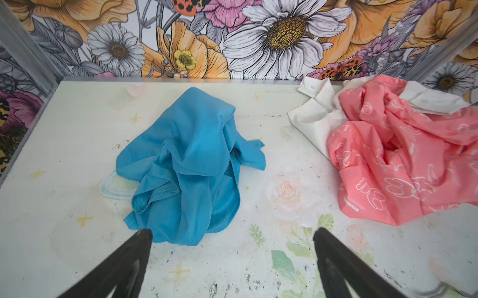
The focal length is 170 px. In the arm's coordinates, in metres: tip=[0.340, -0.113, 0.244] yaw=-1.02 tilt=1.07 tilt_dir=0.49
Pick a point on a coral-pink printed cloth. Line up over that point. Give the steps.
Coral-pink printed cloth: pixel (404, 155)
Where the gripper would land: (215, 258)
Gap right in the picture: about 0.321 m
Gap up in the picture: about 0.137 m
Picture right, in the arm's axes = (cos(yaw), sin(yaw)) = (cos(-1.02), sin(-1.02)) = (0.523, -0.852)
Picture up, in the arm's axes = (-sin(yaw), cos(yaw)) = (0.852, 0.523)
Move = gap right * picture right + gap up * picture up = 0.321 * (0.523, -0.852) + 0.137 * (0.852, 0.523) = (0.285, -0.202) m
Goal = tip + move = (0.340, -0.113) + (0.285, -0.202) = (0.625, -0.315) m
Distance to move = sqrt(0.285^2 + (-0.202)^2) = 0.349 m
Lined up before moving (within 0.02 m)? 0.349 >= 0.02, so no
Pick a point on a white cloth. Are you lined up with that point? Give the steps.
White cloth: pixel (324, 120)
Where the gripper would land: (215, 258)
Gap right in the picture: about 0.245 m
Gap up in the picture: about 0.258 m
Picture right, in the arm's axes = (cos(yaw), sin(yaw)) = (cos(-1.02), sin(-1.02)) = (0.523, -0.852)
Picture up, in the arm's axes = (-sin(yaw), cos(yaw)) = (0.852, 0.523)
Move = gap right * picture right + gap up * picture up = 0.245 * (0.523, -0.852) + 0.258 * (0.852, 0.523) = (0.348, -0.074) m
Goal = tip + move = (0.340, -0.113) + (0.348, -0.074) = (0.688, -0.187) m
Distance to move = sqrt(0.348^2 + (-0.074)^2) = 0.356 m
Lined up (within 0.02 m)? 0.356 >= 0.02, so no
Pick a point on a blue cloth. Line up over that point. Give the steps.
Blue cloth: pixel (185, 158)
Where the gripper would land: (215, 258)
Gap right in the picture: about -0.053 m
Gap up in the picture: about 0.107 m
Picture right, in the arm's axes = (cos(yaw), sin(yaw)) = (cos(-1.02), sin(-1.02)) = (0.523, -0.852)
Picture up, in the arm's axes = (-sin(yaw), cos(yaw)) = (0.852, 0.523)
Move = gap right * picture right + gap up * picture up = -0.053 * (0.523, -0.852) + 0.107 * (0.852, 0.523) = (0.063, 0.101) m
Goal = tip + move = (0.340, -0.113) + (0.063, 0.101) = (0.403, -0.012) m
Distance to move = sqrt(0.063^2 + 0.101^2) = 0.119 m
Lined up before moving (within 0.02 m)? 0.119 >= 0.02, so no
